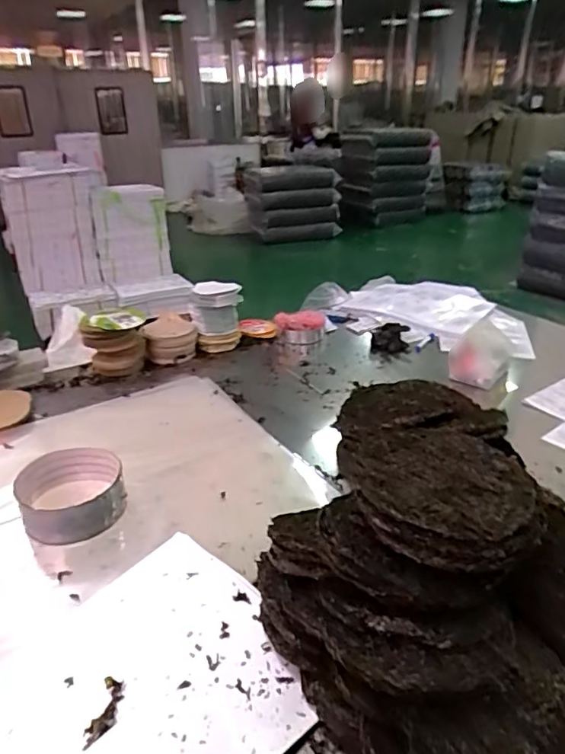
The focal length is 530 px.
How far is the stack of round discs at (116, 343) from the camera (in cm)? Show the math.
Edges: (113, 309), (113, 377)
Real size ~ 20.2 cm
Size in the image = 377 - 309 = 68 px
Depth = focal length * real size / size in the image = 530 * 20.2 / 68 = 157.4 cm
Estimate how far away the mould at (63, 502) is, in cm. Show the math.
Edges: (13, 494), (126, 494)
Real size ~ 21.2 cm
Size in the image = 126 - 13 = 113 px
Depth = focal length * real size / size in the image = 530 * 21.2 / 113 = 99.4 cm
